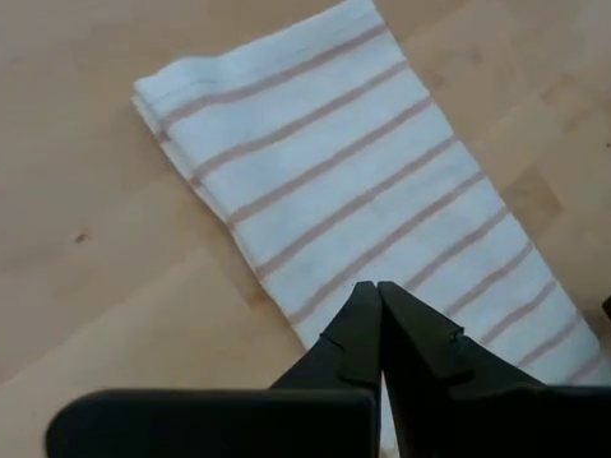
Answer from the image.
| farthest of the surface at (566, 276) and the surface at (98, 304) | surface at (566, 276) |
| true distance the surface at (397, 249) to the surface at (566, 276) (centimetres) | 15.4 |
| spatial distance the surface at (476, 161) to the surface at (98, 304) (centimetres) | 27.0 |
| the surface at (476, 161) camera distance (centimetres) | 31.0 |
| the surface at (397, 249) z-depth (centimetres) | 27.4 |
